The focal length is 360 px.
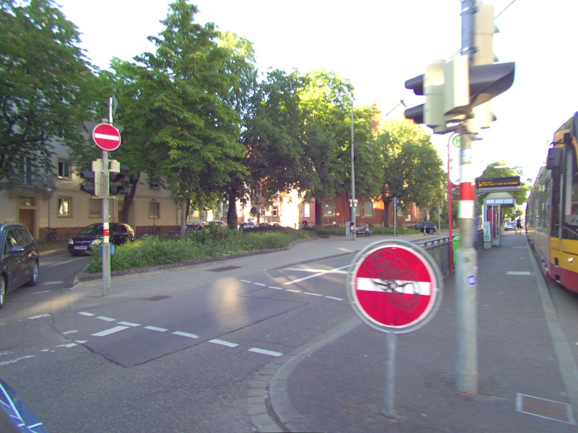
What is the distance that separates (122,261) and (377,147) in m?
25.0

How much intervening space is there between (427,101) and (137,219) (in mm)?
37236

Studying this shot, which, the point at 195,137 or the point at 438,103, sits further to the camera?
the point at 195,137

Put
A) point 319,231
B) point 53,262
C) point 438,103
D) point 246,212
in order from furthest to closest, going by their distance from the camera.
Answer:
point 246,212
point 319,231
point 53,262
point 438,103

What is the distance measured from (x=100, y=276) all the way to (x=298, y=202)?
1843 inches

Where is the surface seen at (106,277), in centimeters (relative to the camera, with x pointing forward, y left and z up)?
(972, 491, -159)

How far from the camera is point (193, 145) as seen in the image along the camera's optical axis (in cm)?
1471

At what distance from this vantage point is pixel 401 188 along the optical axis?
36578 millimetres

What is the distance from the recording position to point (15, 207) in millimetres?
25437

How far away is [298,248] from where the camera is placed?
16.6m

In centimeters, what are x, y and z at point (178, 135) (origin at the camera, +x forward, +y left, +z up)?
(1404, 427, 305)

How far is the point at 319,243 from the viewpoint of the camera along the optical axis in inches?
763

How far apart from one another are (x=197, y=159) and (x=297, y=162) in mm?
10289

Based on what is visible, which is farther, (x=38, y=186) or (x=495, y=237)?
(x=38, y=186)

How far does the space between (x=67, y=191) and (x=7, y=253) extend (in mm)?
25481

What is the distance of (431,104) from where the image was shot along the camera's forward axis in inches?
115

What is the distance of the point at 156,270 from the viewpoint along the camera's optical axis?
35.4ft

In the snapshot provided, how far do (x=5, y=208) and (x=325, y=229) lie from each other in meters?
23.0

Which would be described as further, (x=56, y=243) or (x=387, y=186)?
(x=387, y=186)

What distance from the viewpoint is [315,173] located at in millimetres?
22792

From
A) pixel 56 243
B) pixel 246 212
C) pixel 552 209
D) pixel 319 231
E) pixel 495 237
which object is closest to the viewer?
pixel 552 209

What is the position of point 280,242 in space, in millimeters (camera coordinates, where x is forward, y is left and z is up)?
(17262, 397, -1193)

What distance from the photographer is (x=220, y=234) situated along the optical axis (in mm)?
16229
